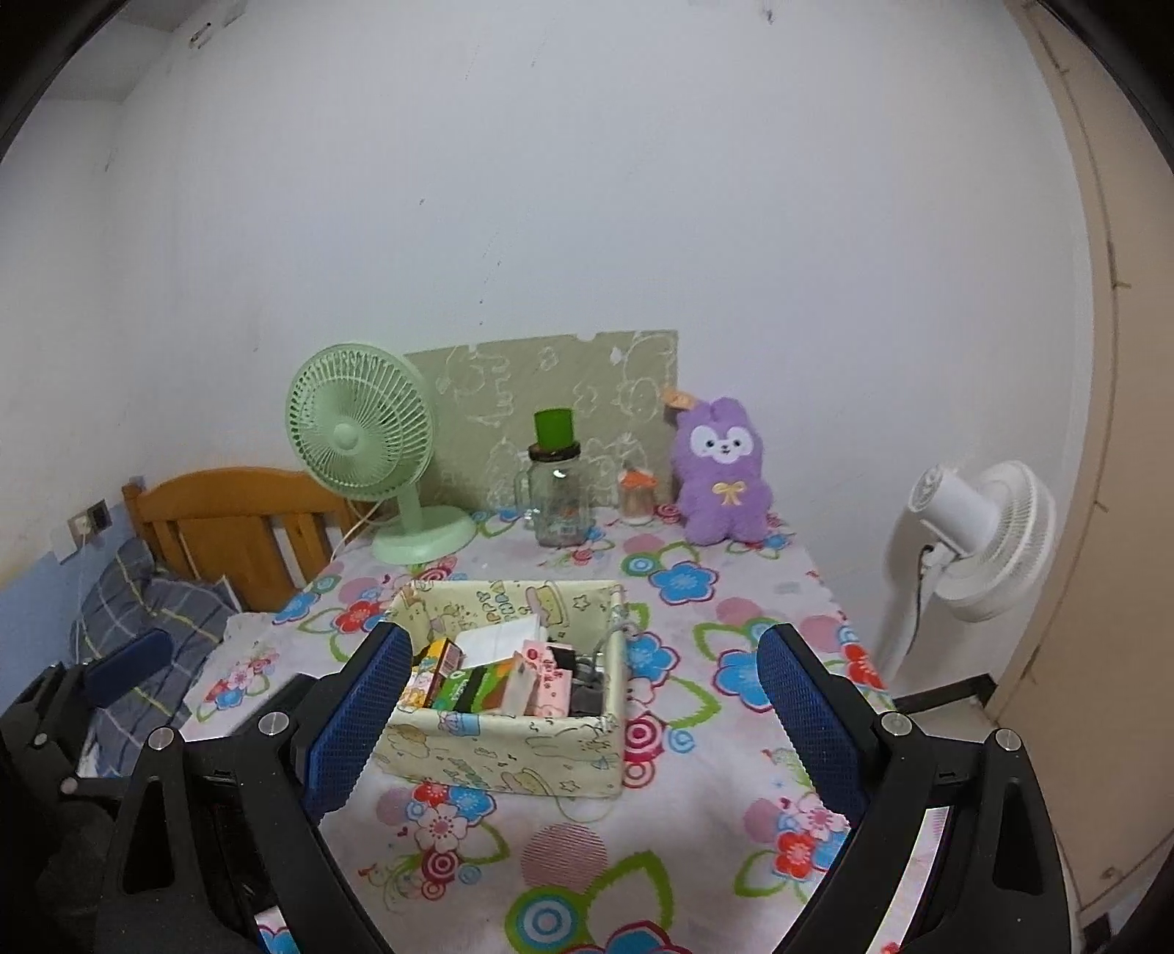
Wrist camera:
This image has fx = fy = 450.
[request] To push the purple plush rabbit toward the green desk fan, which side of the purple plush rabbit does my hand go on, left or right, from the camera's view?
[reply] right
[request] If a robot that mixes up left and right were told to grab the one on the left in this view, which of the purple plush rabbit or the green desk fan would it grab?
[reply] the purple plush rabbit
